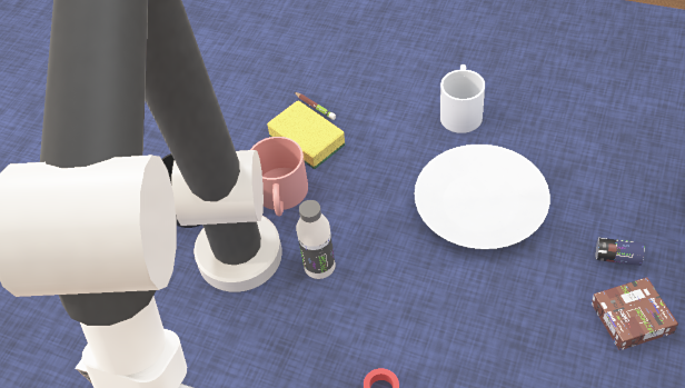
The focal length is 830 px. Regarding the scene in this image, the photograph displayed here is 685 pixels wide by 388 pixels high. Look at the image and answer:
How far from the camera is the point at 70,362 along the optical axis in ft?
3.904

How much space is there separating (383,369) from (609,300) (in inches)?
12.81

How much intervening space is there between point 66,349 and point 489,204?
2.217 feet

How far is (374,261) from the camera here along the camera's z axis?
126.0 cm

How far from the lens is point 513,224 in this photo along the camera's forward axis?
1276mm

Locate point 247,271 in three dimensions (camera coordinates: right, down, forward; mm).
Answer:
(-140, 115, 1223)

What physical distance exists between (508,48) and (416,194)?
1.281 ft

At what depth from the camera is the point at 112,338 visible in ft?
2.138

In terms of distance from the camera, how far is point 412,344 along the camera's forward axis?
1.171 metres

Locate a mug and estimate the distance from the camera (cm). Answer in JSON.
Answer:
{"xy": [462, 110], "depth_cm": 136.3}

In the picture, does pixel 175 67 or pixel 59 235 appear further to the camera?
pixel 175 67

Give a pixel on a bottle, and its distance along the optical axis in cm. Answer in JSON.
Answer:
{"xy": [315, 240], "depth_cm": 117.0}

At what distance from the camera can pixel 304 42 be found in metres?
1.576

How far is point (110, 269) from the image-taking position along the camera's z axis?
0.573 metres

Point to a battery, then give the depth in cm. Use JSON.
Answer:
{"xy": [619, 251], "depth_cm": 120.5}

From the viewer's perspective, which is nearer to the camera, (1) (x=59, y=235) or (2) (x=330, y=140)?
(1) (x=59, y=235)

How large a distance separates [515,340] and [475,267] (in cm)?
12.9

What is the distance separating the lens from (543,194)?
1.290 meters

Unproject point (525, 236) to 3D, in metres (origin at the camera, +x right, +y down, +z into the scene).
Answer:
(0.269, 0.062, 1.241)
